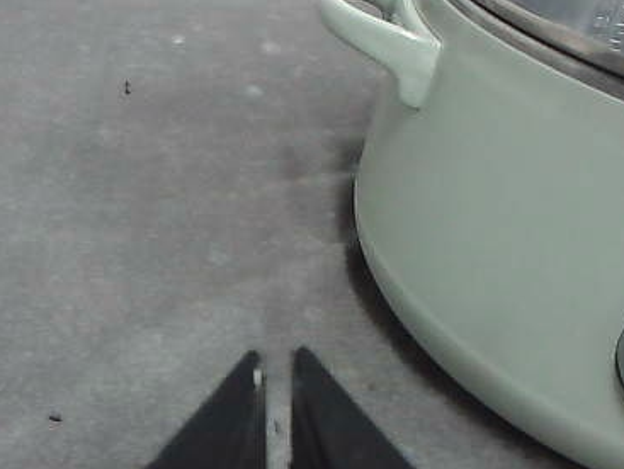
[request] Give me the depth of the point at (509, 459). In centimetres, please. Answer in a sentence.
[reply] The distance from the camera to the point at (509, 459) is 27.3 cm.
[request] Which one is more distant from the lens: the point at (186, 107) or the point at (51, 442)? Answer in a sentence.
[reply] Comparing the point at (186, 107) with the point at (51, 442), the object at greater depth is the point at (186, 107).
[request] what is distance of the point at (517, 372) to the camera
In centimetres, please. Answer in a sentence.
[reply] The point at (517, 372) lies at roughly 24.8 cm from the camera.
